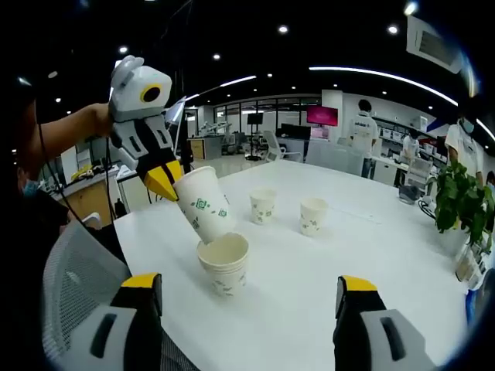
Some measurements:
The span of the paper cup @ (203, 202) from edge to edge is 2.2 inches.
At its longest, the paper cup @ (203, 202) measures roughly 3.3 inches.
